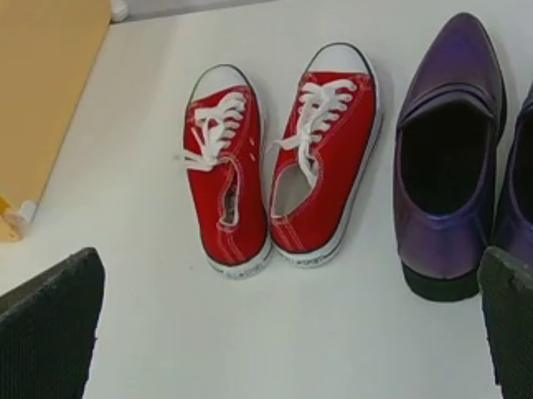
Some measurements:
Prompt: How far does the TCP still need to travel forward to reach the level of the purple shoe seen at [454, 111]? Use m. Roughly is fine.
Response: Close to 0.30 m.

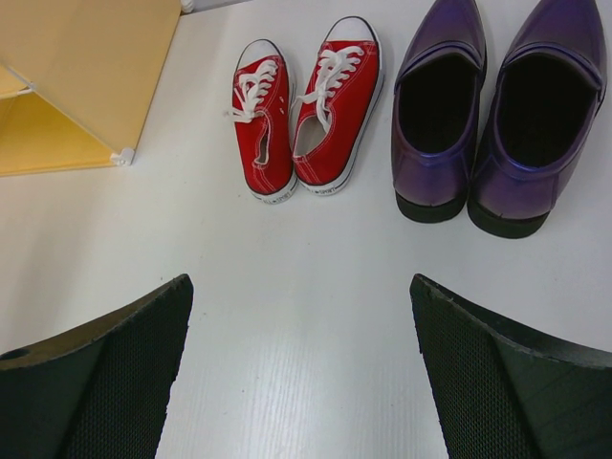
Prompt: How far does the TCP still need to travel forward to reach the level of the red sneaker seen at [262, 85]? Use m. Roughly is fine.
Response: Close to 0.35 m.

